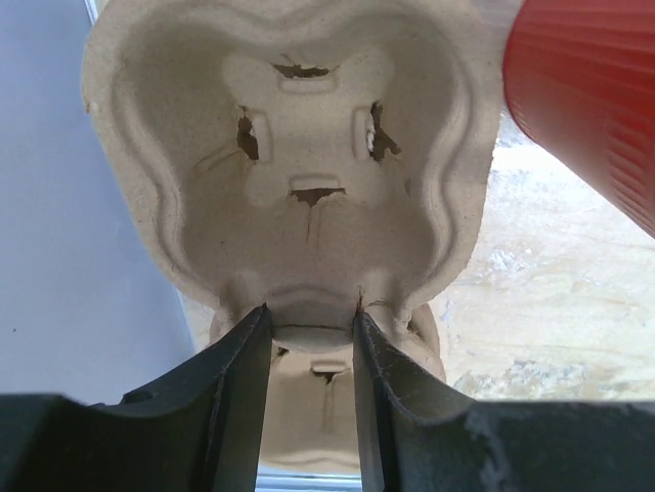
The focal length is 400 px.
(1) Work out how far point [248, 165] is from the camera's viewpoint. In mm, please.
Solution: Seen from the camera, point [248, 165] lies at a depth of 146 mm.
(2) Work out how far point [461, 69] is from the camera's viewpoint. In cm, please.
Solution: In this image, the depth of point [461, 69] is roughly 9.2 cm.
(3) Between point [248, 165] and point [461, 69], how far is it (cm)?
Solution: Measured point to point, point [461, 69] and point [248, 165] are 8.2 cm apart.
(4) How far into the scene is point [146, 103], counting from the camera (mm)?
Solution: From the lens, point [146, 103] is about 104 mm away.
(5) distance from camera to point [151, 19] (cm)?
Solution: The range from the camera to point [151, 19] is 9.0 cm.
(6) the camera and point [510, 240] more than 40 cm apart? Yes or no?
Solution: no
